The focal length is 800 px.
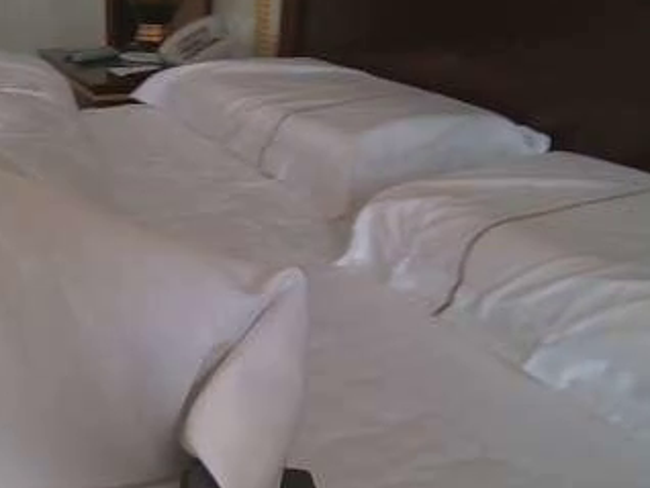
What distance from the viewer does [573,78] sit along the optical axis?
4.498ft

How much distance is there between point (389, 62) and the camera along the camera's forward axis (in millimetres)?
1782

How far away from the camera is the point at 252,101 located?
59.75 inches

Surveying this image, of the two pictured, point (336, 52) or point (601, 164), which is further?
point (336, 52)

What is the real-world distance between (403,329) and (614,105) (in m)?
0.628

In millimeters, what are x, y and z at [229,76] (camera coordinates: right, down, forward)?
(-197, -342, 1655)

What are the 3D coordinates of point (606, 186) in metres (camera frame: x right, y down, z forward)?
(0.346, -0.069, 1.070)

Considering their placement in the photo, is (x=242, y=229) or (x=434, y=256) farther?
(x=242, y=229)

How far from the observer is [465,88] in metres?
1.593

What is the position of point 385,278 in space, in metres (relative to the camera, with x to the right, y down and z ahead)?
(0.071, 0.044, 1.003)

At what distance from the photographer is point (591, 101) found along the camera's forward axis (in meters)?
1.345

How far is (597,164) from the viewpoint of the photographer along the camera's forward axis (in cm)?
117.8

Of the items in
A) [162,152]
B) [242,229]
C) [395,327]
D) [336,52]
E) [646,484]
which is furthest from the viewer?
[336,52]

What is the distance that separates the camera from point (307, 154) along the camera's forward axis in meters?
1.322

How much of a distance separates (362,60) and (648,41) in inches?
28.89

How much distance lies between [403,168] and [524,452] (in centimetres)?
66.8

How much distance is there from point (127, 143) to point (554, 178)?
0.791 m

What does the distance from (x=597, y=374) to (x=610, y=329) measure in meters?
0.043

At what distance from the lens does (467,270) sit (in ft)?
3.015

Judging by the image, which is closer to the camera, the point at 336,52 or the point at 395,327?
the point at 395,327

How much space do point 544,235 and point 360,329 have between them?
217 mm

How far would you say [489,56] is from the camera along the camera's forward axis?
5.011ft

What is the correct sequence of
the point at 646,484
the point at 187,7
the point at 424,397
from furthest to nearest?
the point at 187,7
the point at 424,397
the point at 646,484
